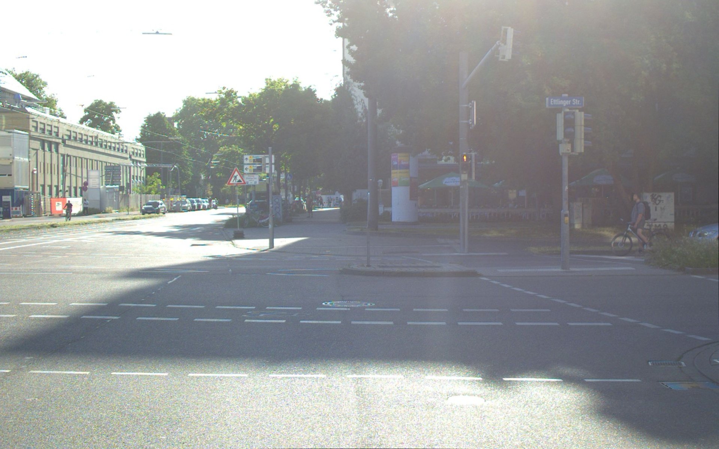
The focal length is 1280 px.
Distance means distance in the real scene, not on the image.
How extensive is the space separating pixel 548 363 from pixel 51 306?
8.08 m

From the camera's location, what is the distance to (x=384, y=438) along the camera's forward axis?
339 inches

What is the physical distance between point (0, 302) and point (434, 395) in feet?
32.1

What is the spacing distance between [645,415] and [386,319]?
758 cm

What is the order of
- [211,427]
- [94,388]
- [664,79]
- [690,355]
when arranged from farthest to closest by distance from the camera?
[664,79]
[690,355]
[94,388]
[211,427]

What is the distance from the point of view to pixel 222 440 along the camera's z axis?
835 cm

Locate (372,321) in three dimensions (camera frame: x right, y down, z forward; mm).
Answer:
(194, 1310, 16664)

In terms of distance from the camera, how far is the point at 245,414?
31.0 ft

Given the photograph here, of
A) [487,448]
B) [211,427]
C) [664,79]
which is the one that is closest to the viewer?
[487,448]

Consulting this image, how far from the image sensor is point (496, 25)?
4451 cm

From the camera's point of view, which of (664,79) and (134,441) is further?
(664,79)

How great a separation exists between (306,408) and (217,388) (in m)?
1.22

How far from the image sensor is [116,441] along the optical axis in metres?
8.34

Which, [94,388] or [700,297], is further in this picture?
[700,297]

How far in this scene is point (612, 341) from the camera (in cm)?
1481

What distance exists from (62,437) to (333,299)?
38.0 ft

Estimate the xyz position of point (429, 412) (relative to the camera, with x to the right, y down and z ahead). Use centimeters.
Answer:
(55, 145, 971)

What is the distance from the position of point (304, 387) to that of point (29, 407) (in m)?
2.36

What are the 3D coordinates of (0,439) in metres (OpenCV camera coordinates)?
(-2.30, 1.41, 8.29)

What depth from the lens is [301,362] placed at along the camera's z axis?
12.5 metres

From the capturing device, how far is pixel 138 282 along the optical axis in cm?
2251

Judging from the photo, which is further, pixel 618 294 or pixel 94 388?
pixel 618 294

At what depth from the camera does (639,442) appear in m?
8.58
